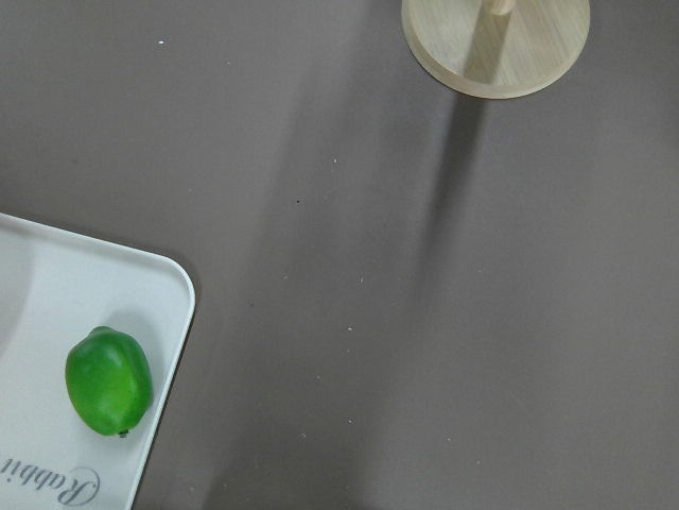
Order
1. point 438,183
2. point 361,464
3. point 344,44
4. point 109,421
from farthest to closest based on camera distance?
point 344,44 > point 438,183 > point 361,464 > point 109,421

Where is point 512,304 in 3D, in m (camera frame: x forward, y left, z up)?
(0.360, -0.126, -0.037)

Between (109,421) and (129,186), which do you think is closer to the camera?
(109,421)

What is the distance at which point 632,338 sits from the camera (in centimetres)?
35.2

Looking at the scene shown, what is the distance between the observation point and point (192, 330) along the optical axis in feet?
1.203

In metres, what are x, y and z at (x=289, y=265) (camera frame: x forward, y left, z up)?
(0.373, 0.039, -0.009)

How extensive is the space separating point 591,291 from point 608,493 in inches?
5.44

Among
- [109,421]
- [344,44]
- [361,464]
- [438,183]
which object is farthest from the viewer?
[344,44]

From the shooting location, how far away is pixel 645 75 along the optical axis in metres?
0.389

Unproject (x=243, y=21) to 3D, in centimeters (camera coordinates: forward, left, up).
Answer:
(41.3, 8.2, 19.5)

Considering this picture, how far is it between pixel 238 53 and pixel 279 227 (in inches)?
6.05

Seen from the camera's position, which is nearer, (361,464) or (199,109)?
(361,464)

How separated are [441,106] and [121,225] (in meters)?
0.270

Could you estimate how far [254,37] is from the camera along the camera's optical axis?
409 millimetres

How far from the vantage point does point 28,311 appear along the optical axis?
1.223ft

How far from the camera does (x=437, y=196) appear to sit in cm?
37.8

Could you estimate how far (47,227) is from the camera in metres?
0.382

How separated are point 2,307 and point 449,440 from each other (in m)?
0.348

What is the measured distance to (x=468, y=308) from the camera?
1.184 ft

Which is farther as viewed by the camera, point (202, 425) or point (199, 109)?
point (199, 109)

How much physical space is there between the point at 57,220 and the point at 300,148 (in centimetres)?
20.0

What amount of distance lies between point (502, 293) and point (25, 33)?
1.479 feet

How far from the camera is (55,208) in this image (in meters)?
0.389
